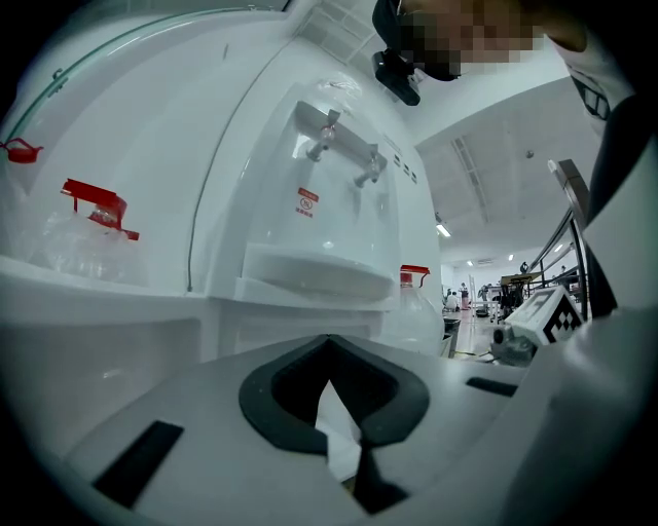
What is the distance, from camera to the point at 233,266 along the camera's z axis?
135 mm

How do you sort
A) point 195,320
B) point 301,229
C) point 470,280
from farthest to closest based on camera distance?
point 470,280 > point 301,229 > point 195,320

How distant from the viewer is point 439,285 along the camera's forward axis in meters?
1.104

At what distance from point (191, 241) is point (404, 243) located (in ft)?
3.064

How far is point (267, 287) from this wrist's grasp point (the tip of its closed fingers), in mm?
81

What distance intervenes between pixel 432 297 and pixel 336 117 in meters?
1.191

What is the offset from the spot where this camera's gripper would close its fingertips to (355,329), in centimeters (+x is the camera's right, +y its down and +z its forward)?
(4.1, 6.6, 14.9)

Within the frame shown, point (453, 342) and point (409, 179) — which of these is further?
point (409, 179)

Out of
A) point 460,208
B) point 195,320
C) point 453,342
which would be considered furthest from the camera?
point 460,208

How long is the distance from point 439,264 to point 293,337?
1394 millimetres

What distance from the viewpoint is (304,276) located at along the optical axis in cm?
15.6

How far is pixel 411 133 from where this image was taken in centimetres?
149.2

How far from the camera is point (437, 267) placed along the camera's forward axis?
1115 mm

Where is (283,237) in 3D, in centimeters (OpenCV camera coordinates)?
(-5.7, -3.1, 19.6)

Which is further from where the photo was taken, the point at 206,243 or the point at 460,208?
the point at 460,208

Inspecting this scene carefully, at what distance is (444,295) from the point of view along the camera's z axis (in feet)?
16.917

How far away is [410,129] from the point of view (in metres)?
1.511

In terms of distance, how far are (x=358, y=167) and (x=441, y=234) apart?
6309 millimetres

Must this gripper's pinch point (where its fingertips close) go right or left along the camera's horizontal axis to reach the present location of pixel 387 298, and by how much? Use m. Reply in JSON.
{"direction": "right", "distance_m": 0.091}

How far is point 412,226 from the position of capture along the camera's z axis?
0.941 metres

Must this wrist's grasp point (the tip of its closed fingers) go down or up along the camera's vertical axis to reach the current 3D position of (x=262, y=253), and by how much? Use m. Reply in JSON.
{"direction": "up", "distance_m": 0.061}

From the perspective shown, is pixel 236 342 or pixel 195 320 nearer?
pixel 195 320

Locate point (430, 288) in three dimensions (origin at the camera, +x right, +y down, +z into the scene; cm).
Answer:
(73.1, 18.9, 97.7)

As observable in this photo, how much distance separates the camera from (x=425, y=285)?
0.930 m

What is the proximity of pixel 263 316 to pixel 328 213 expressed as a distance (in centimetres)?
18.1

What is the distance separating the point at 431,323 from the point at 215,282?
1.875 feet

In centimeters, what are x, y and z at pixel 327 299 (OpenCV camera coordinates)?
(0.0, 4.5, 18.0)
